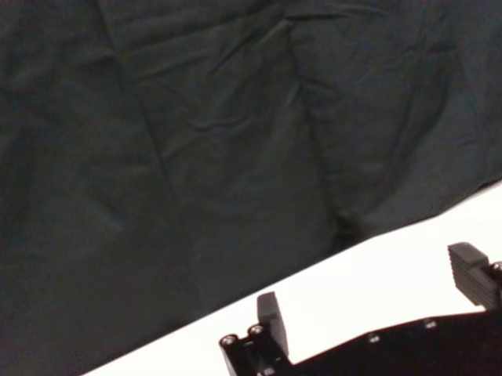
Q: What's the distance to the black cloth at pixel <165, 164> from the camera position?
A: 42.3 centimeters
